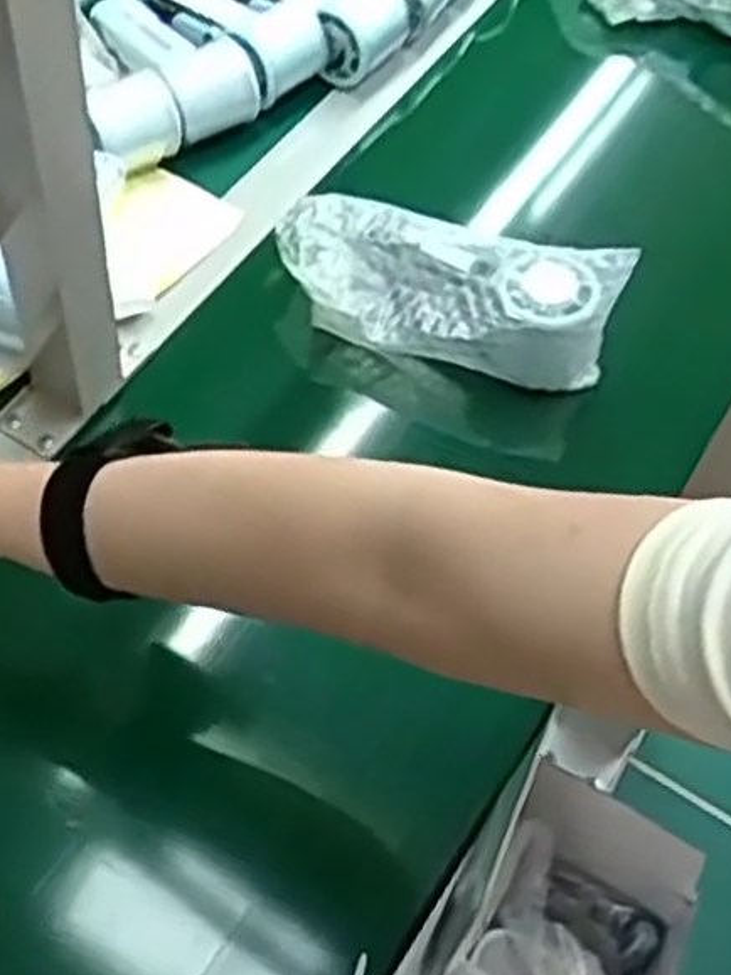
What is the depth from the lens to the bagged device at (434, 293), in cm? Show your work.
Edges: (274, 238), (617, 303)
True size parallel to the image plane ~ 20.3 cm
Apparent size = sqrt((617 - 274)**2 + (303 - 238)**2) = 349 px
Focal length ~ 1180 px
Depth = focal length * true size / apparent size = 1180 * 20.3 / 349 = 68.6 cm
